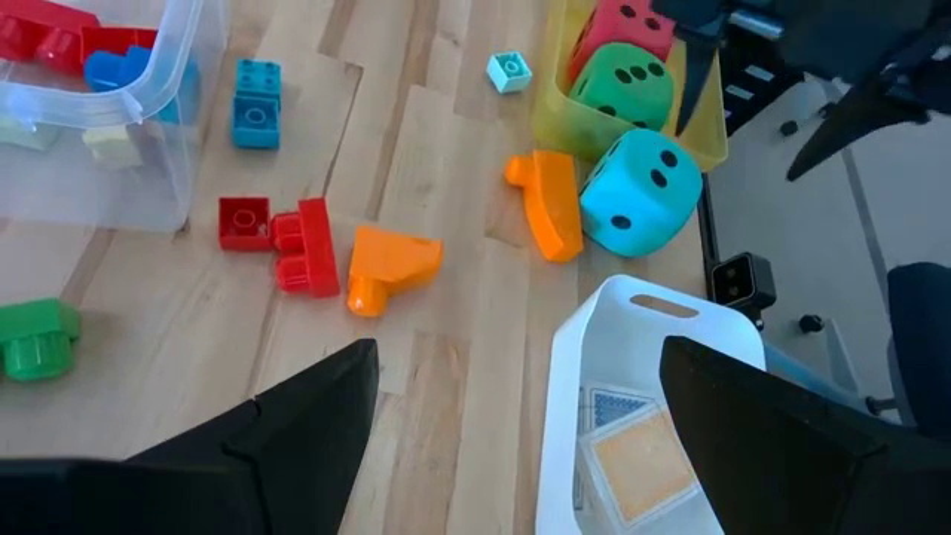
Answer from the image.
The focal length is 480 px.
### Along the image's horizontal, which way should someone push the orange block near (x=397, y=259) to move it toward the green two-stud block near (x=37, y=321), right or left?
left

### With left and right reversed by mistake, which of the orange block near (x=397, y=259) or the green die near (x=626, y=82) would be picked as 'the one on the left'?
the green die

### If a sideways scanning beam hits the green die near (x=626, y=82) after the green two-stud block near (x=37, y=321), is it travelling toward the right or left?
right

### Which fits the blank to make this true, closer to or farther from: 'the green die near (x=626, y=82) is ___ the camera than the green two-stud block near (x=37, y=321)'?
farther from

### If y increases upward from the bottom of the image, is the y of the green die near (x=626, y=82) minus the y of the green two-stud block near (x=37, y=321) negative or positive?
positive

